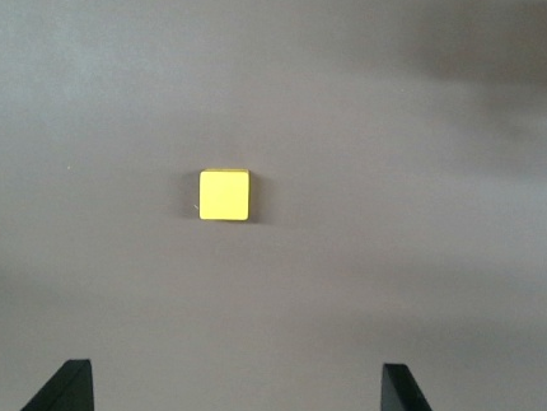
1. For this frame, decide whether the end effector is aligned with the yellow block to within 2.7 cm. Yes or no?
No
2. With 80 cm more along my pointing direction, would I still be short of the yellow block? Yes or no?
No
